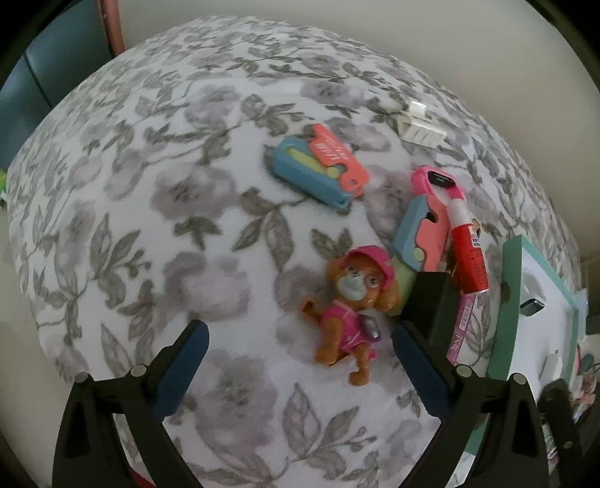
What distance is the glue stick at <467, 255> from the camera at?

approx. 13.5 cm

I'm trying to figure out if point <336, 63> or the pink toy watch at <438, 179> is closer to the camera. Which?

the pink toy watch at <438, 179>

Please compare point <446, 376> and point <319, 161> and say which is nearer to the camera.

point <446, 376>

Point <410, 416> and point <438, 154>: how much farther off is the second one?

approx. 8.3 cm

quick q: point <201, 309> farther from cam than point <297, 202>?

no

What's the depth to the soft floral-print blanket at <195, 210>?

approx. 15.8 cm

